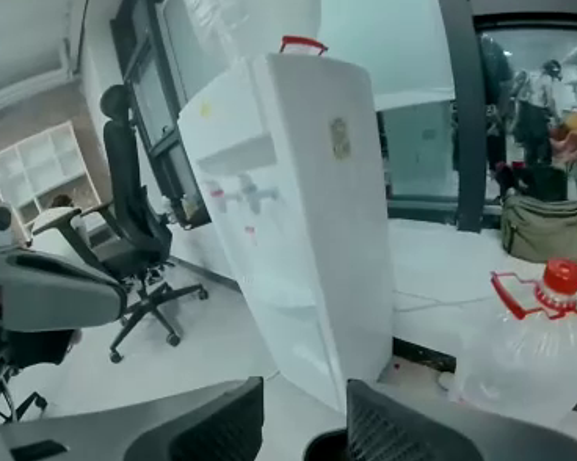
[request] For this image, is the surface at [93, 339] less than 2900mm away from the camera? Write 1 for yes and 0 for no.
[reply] 1
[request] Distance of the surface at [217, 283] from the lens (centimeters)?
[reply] approximately 159.8cm
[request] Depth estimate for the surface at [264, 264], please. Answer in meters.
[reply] approximately 0.526m
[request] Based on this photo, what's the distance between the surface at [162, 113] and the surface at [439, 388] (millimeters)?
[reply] approximately 2531mm
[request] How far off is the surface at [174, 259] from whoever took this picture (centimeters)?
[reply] approximately 221.1cm
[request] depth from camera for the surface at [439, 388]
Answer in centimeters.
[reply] approximately 55.0cm
